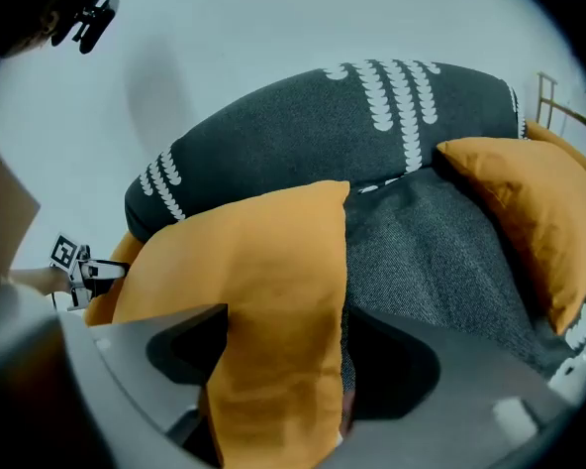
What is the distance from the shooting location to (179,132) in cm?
30.4

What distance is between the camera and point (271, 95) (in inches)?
9.66

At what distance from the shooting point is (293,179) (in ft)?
1.078

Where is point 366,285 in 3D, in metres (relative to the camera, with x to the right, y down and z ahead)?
(0.093, 0.063, 0.173)

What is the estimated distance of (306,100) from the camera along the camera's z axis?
0.796 ft

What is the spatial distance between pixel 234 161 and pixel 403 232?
0.364 metres

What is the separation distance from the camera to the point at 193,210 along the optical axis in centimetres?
37.6

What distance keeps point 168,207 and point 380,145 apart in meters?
0.592

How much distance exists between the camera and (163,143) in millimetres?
315

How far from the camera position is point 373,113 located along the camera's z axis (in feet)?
0.795

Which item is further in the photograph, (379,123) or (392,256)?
(379,123)

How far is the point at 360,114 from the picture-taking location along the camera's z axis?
24.7 centimetres

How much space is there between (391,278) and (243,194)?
1.129ft

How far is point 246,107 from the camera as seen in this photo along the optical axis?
10.19 inches

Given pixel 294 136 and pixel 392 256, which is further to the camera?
pixel 294 136

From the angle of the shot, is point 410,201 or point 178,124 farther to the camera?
point 178,124

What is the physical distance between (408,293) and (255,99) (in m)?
0.438

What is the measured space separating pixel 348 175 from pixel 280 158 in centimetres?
15.7

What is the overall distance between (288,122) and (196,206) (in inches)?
12.61

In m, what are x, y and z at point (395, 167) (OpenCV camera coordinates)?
(0.241, -0.157, 0.297)

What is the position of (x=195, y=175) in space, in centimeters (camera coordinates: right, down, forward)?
(-24.7, -15.2, 32.5)

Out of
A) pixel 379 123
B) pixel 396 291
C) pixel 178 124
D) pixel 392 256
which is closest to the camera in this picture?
pixel 396 291

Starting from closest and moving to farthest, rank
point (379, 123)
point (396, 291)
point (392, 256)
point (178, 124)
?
1. point (396, 291)
2. point (392, 256)
3. point (379, 123)
4. point (178, 124)
